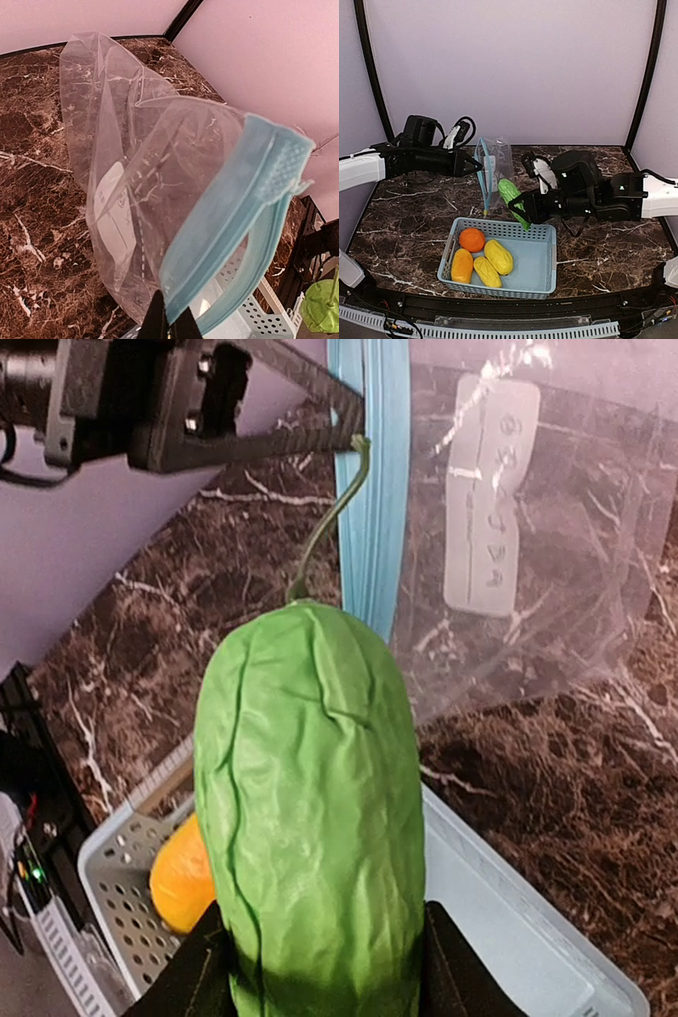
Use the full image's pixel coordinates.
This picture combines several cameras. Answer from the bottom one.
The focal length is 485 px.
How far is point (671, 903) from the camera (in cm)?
22.1
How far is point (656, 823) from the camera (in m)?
0.249
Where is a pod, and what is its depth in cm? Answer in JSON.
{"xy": [311, 819], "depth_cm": 6.9}
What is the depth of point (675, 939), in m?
0.209
